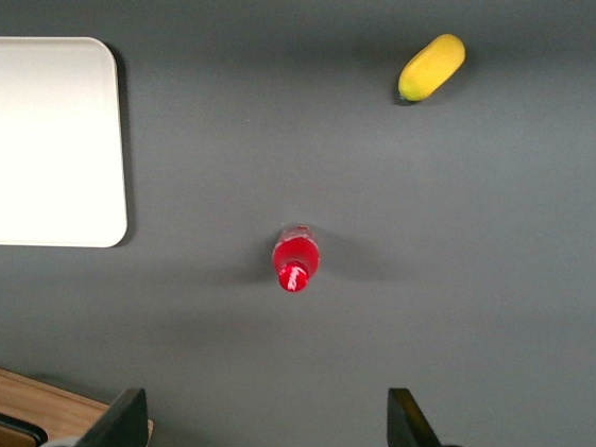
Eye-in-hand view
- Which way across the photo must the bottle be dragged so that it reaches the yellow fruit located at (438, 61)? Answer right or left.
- Right
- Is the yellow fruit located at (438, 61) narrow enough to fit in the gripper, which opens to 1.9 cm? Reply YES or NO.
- NO
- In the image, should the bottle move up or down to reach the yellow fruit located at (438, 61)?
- Up
